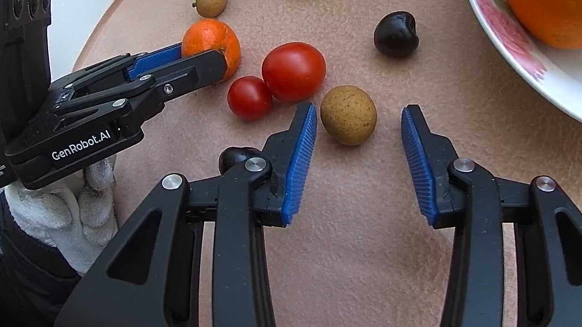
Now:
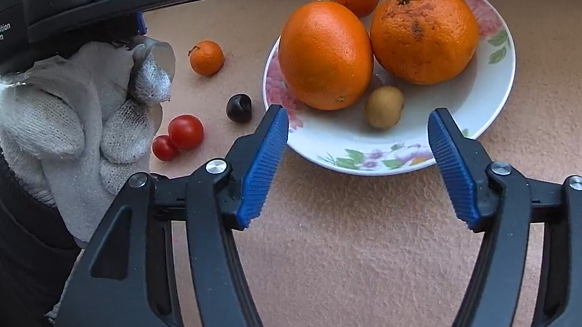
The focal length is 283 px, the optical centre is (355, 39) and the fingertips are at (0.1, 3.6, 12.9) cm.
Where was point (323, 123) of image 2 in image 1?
[562, 67]
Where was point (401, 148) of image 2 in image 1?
out of view
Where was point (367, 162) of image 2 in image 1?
out of view
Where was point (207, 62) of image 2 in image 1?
out of view
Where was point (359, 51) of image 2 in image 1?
out of view
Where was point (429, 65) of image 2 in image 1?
out of view
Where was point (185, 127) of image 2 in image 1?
[295, 63]
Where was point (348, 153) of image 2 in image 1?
out of view
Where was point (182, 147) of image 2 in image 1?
[284, 96]
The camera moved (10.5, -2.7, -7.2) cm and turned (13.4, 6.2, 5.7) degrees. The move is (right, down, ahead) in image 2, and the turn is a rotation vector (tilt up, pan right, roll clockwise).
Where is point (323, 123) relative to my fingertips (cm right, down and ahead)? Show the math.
In image 1: (562, 67)
Lens distortion: too large to triangulate
Estimated depth ≈ 18.0 cm
Right of the camera ≈ -2.1 cm
Down from the camera ≈ 5.6 cm
Offset = (right, down, depth) - fingertips = (-2.1, 5.6, 18.0) - (0.1, 3.6, 12.9) = (-2.2, 2.0, 5.1) cm
Would the fingertips close on that exact spot? no
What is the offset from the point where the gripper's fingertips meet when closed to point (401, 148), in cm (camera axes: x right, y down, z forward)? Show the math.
In image 1: out of view, so can't triangulate
Estimated depth ≈ 14.9 cm
Right of the camera ≈ 2.6 cm
Down from the camera ≈ 6.1 cm
Offset = (right, down, depth) - fingertips = (2.6, 6.1, 14.9) - (0.1, 3.6, 12.9) = (2.5, 2.5, 2.0) cm
Would the fingertips close on that exact spot? no
